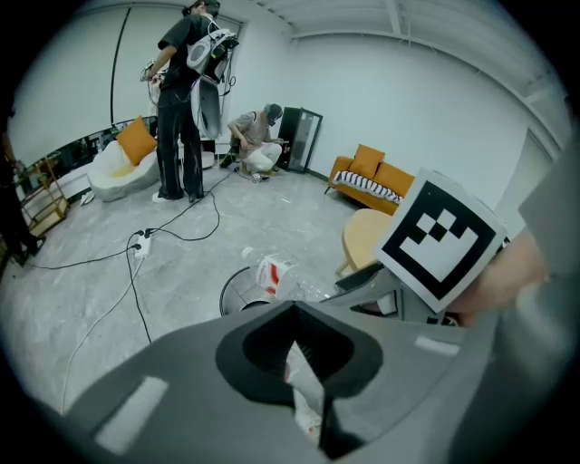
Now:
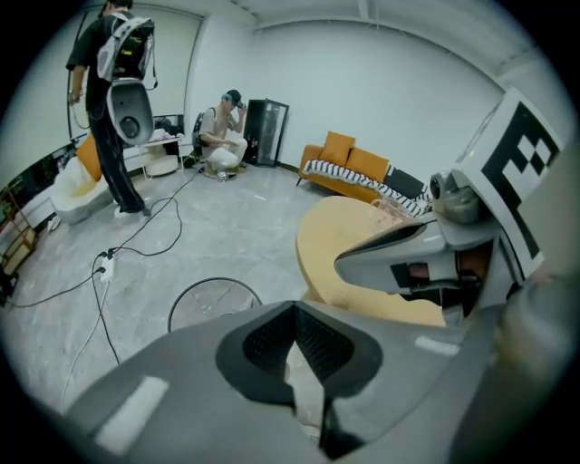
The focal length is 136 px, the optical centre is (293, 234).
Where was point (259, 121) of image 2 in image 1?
[293, 129]
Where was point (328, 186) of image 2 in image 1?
[355, 197]
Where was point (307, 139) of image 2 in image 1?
[338, 149]
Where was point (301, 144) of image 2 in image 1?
[332, 155]
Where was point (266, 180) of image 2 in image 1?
[296, 186]
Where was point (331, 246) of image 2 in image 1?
[369, 247]
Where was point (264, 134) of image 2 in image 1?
[296, 141]
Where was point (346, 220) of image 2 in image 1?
[379, 230]
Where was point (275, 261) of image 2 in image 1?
[304, 261]
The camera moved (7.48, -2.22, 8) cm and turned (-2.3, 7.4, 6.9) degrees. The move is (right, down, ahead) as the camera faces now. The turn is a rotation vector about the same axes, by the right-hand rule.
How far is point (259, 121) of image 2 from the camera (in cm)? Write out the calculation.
Match in image 1: (293, 129)
Lens distortion: too large to triangulate
Depth ≈ 169.9 cm
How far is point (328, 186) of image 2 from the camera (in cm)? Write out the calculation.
Match in image 1: (355, 197)
Lens distortion: small
Without the rotation = (355, 197) rotated by (2.3, -7.4, -6.9) degrees = (331, 187)
Parallax in x = 331 - 328 = 3 px, too small to triangulate
Depth ≈ 147.7 cm
